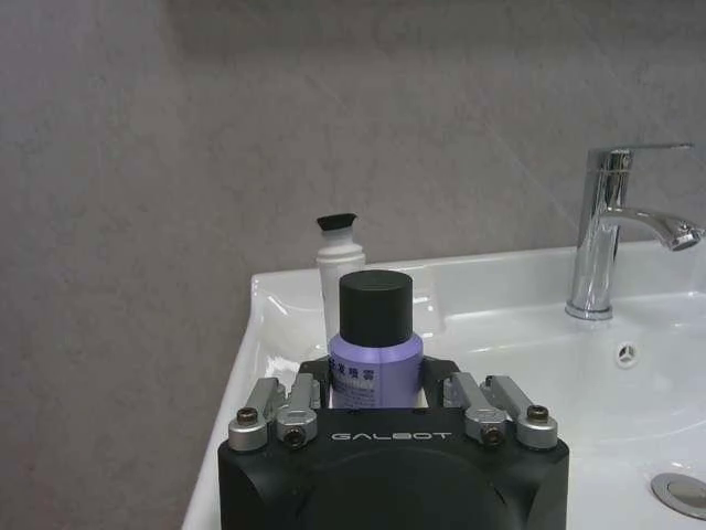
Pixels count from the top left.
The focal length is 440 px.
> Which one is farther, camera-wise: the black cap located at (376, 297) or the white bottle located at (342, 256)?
In this photo, of the black cap located at (376, 297) and the white bottle located at (342, 256), the more distant one is the white bottle.
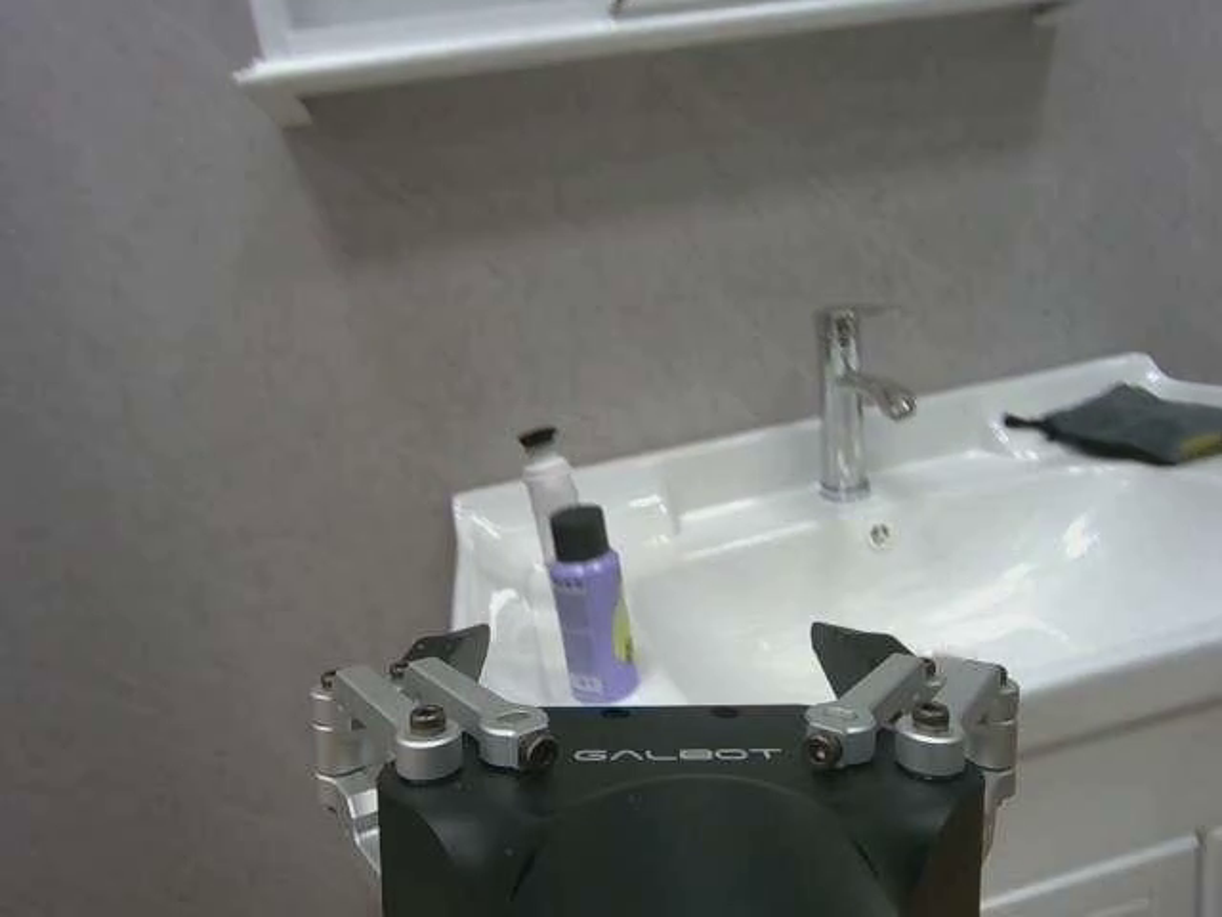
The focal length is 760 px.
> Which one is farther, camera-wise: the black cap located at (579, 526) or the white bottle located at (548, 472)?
In this photo, of the black cap located at (579, 526) and the white bottle located at (548, 472), the more distant one is the white bottle.
